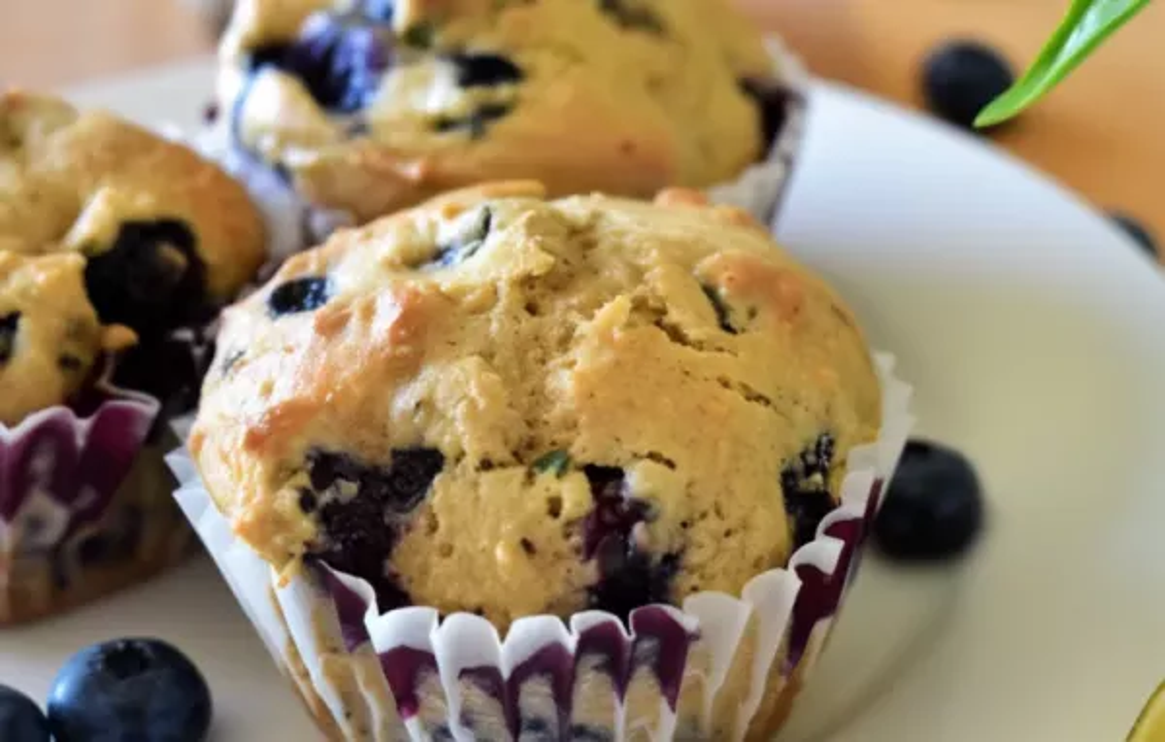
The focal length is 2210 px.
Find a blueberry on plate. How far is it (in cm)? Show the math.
Pixel: (931, 505)
Edges: (909, 560), (950, 449)
Apparent size = sqrt((950 - 909)^2 + (560 - 449)^2) = 118 px
Actual size ≈ 1.3 cm
Distance from the camera = focal length * actual size / apparent size = 2210 * 1.3 / 118 = 24.3 cm
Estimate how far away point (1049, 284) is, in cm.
28.2
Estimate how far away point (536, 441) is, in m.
0.207
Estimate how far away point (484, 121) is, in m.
0.258
